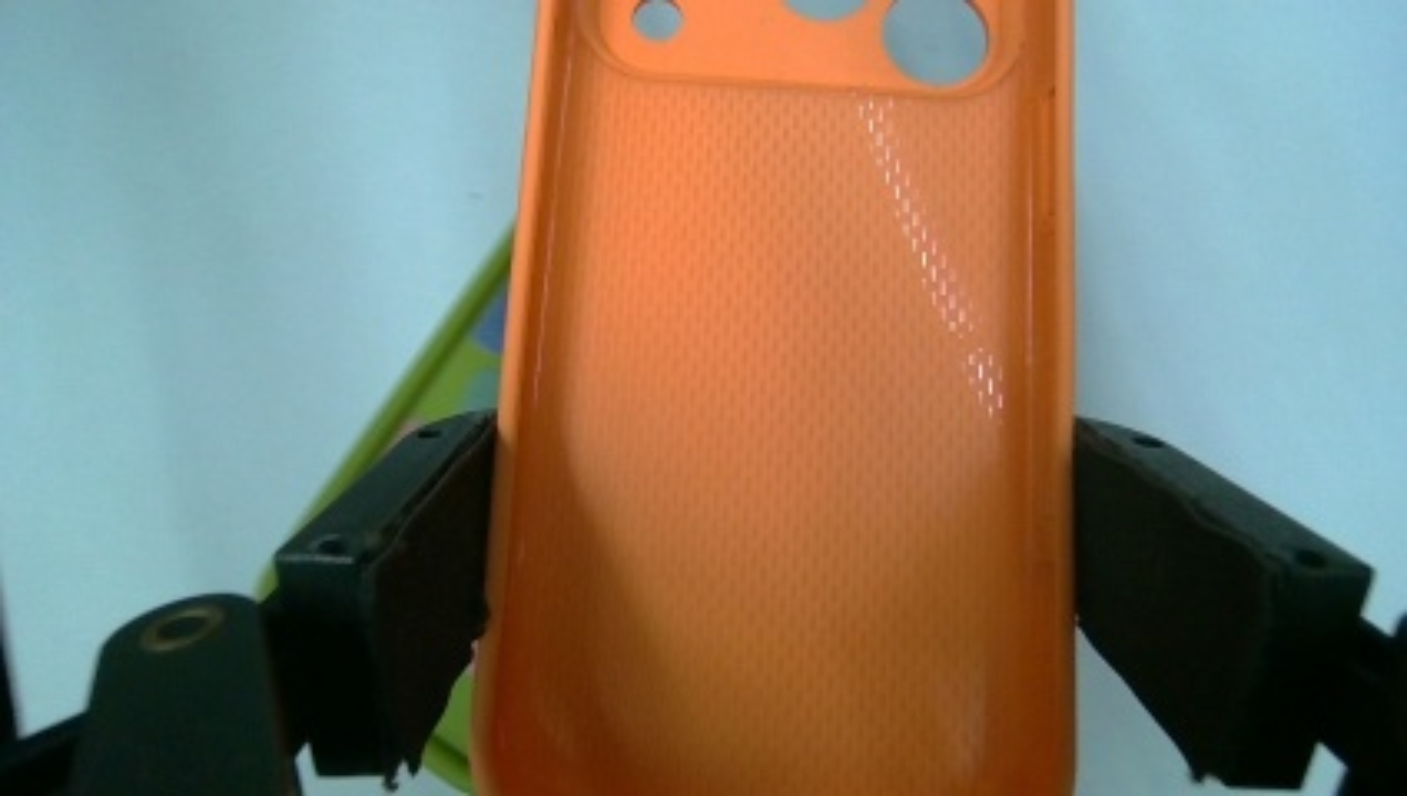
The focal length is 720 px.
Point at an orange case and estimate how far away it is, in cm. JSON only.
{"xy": [778, 558], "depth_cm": 8.6}
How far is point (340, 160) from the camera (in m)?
0.183
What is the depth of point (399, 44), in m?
0.189
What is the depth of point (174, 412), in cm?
17.1
